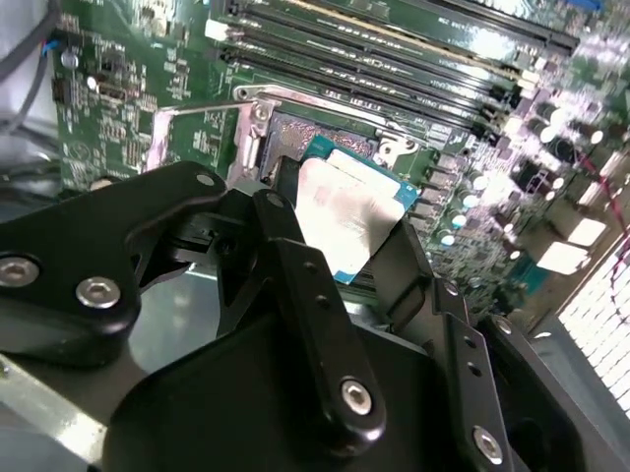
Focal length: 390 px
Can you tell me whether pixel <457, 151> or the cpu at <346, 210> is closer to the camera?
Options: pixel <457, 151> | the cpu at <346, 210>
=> the cpu at <346, 210>
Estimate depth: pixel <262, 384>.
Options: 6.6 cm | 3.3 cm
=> 6.6 cm
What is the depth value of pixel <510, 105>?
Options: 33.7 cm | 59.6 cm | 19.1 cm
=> 19.1 cm
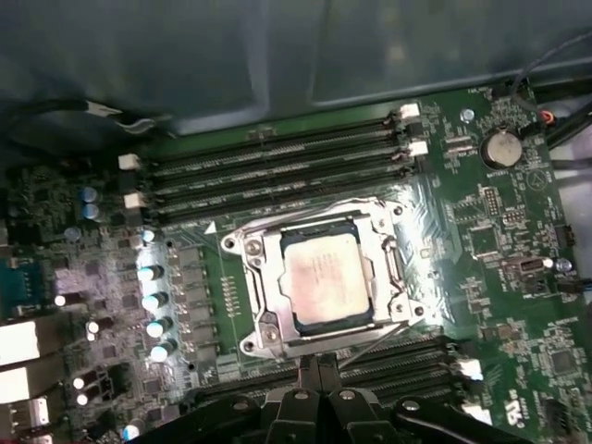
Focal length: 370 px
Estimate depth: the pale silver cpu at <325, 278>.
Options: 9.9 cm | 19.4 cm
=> 19.4 cm
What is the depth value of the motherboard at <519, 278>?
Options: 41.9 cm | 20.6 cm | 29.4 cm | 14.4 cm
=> 20.6 cm
